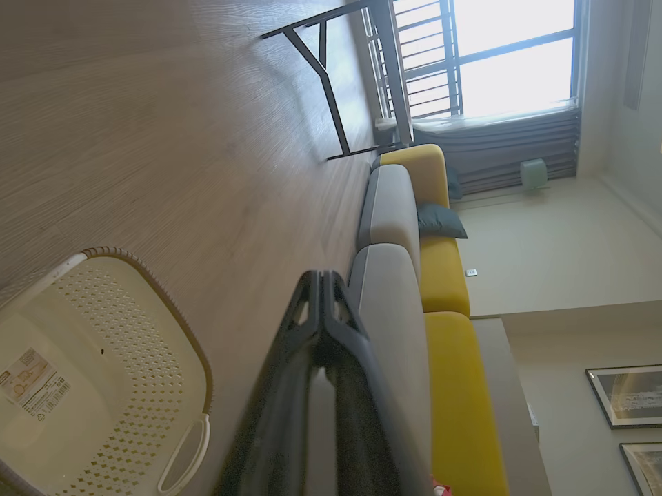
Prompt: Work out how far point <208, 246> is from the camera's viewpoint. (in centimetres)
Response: roughly 78.6 cm

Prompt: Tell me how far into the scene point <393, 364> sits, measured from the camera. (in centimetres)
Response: roughly 123.4 cm

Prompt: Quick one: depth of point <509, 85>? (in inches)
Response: roughly 133.8 in

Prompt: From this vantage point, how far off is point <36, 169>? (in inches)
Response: roughly 18.0 in

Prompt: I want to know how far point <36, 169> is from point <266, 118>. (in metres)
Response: roughly 0.802 m

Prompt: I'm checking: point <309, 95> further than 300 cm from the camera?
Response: nope

